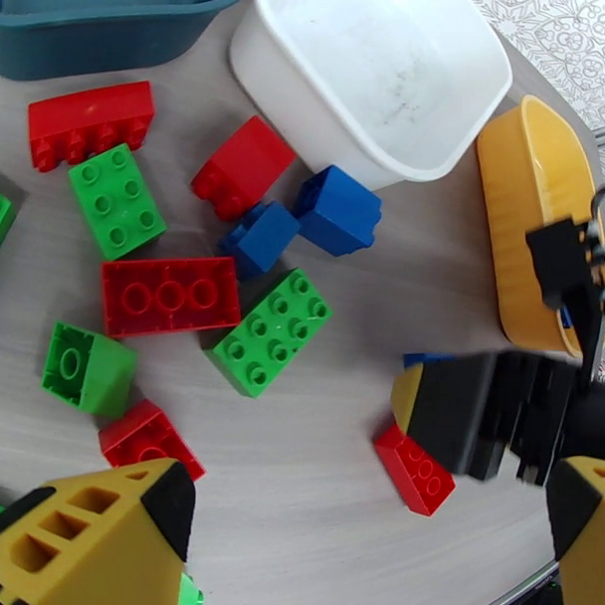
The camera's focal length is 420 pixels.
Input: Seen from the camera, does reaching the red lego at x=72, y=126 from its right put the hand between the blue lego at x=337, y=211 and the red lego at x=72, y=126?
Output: Yes
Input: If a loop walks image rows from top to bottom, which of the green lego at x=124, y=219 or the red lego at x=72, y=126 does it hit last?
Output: The green lego
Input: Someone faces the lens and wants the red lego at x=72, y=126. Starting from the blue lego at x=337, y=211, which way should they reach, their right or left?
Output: Right
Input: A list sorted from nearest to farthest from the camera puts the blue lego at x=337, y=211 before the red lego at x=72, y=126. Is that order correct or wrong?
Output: Wrong
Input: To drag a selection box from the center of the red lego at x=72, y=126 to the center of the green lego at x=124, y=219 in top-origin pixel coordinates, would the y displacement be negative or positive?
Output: Positive
